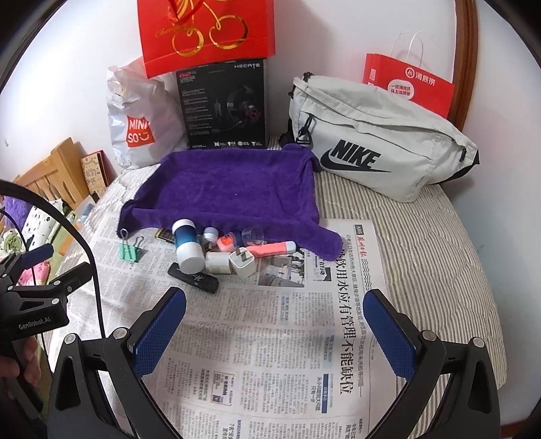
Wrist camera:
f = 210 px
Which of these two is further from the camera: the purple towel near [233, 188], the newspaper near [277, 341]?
The purple towel
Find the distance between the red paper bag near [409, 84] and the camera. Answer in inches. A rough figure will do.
About 12 in
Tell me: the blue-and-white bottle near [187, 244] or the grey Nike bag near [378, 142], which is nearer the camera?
The blue-and-white bottle
